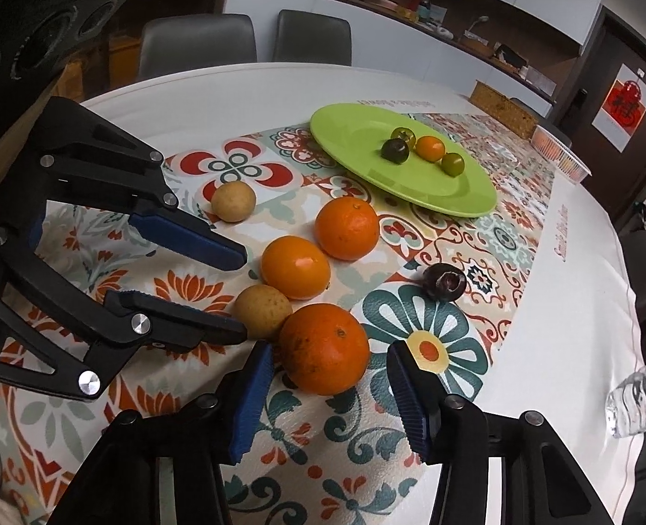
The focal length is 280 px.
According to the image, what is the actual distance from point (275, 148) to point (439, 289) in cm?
19.2

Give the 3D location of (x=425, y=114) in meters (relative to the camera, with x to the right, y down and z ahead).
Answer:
(0.196, -0.289, 0.474)

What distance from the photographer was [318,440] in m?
0.11

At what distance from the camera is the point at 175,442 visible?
5.4 cm

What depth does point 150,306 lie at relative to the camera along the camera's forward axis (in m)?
0.08

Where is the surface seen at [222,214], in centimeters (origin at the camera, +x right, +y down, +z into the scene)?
(-6.2, -3.0, 16.8)

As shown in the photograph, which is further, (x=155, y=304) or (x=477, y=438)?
(x=155, y=304)

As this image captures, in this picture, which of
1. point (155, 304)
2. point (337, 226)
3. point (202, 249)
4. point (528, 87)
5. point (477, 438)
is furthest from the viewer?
point (528, 87)

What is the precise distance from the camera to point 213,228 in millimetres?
174

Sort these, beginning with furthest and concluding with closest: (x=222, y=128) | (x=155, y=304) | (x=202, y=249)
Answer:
(x=222, y=128), (x=202, y=249), (x=155, y=304)

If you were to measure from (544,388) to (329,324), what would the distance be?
7.12 inches

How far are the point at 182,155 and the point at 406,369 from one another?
238mm

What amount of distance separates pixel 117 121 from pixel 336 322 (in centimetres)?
34.5

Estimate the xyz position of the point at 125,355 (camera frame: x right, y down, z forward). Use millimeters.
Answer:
(-63, 29, 71)

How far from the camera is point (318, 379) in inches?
4.09

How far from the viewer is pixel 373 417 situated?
0.12m

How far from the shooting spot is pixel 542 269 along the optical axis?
24.2 cm

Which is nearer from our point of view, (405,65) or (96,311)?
(96,311)

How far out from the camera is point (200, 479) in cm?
4.5

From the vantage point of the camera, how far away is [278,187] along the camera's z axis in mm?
214

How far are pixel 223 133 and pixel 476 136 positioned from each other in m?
0.49

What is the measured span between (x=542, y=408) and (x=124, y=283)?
0.937ft
